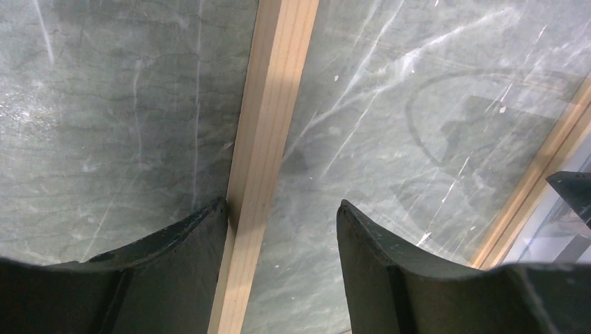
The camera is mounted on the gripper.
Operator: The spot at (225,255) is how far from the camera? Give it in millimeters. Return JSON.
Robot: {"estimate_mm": 151}
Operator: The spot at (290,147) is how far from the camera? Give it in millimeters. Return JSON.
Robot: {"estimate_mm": 157}
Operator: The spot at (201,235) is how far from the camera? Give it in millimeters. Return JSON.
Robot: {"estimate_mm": 105}
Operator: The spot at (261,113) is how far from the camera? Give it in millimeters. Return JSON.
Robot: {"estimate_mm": 121}
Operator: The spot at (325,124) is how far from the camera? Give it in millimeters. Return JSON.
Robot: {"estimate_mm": 161}
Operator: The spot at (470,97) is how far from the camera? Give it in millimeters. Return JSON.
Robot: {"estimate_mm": 206}
